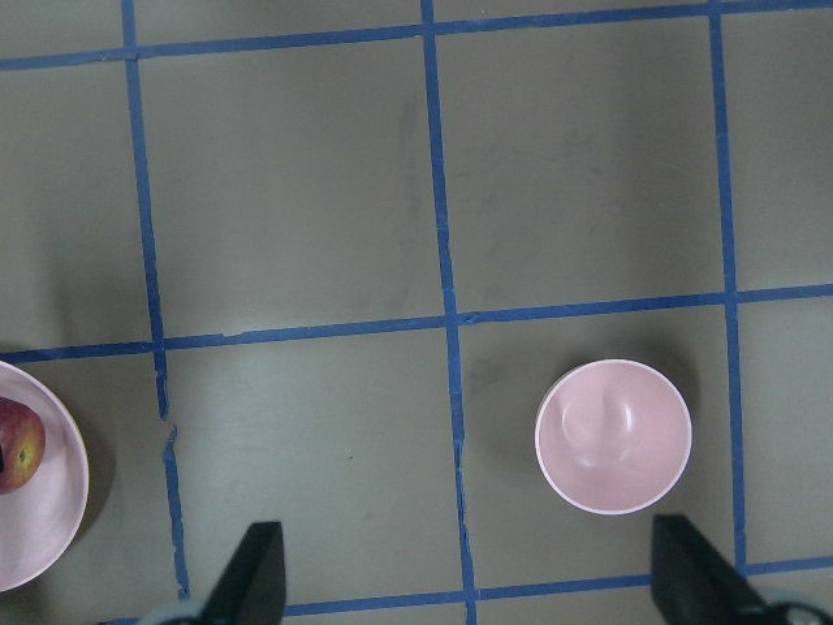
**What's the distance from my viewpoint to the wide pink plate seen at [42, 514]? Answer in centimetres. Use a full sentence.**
The camera sees the wide pink plate seen at [42, 514] at a depth of 50.0 centimetres.

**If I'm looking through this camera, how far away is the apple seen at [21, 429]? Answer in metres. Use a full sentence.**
Measured from the camera, the apple seen at [21, 429] is 0.455 metres away.

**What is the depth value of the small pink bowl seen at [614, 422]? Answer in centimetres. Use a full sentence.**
Seen from the camera, the small pink bowl seen at [614, 422] lies at a depth of 51.0 centimetres.

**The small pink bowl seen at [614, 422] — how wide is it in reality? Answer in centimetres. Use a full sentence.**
A gripper closing on the small pink bowl seen at [614, 422] needs an opening of about 11.7 centimetres.

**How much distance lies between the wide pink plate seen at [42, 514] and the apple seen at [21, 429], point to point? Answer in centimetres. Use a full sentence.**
From the wide pink plate seen at [42, 514] to the apple seen at [21, 429] it is 9.3 centimetres.

